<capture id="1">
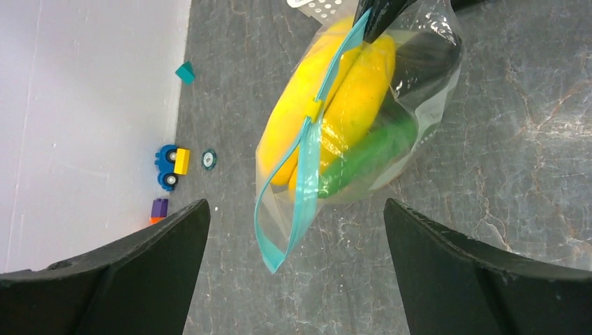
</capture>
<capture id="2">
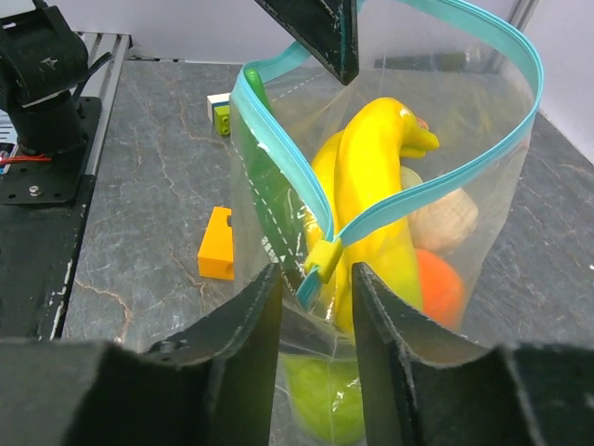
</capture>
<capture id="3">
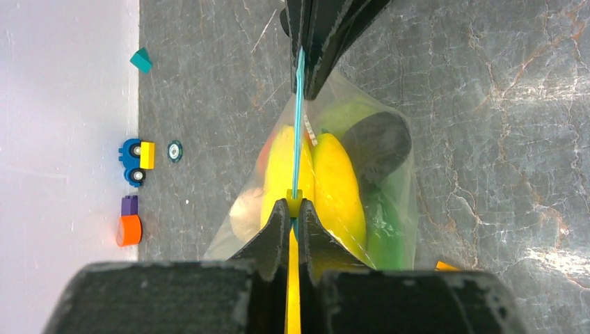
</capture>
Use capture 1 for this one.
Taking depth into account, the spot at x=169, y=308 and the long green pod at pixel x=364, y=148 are 15 centimetres apart.
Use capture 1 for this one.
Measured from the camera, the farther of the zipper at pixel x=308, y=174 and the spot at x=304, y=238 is the spot at x=304, y=238.
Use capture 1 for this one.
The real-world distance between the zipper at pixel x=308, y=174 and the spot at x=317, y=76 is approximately 6 centimetres.
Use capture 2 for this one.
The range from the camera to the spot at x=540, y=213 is 50 centimetres.
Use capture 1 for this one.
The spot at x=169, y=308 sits 10 centimetres from the camera.
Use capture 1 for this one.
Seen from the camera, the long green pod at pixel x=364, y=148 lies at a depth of 21 centimetres.
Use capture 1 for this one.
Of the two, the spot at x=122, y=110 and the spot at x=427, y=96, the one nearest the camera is the spot at x=427, y=96.
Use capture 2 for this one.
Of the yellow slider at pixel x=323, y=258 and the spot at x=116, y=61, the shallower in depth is the yellow slider at pixel x=323, y=258.
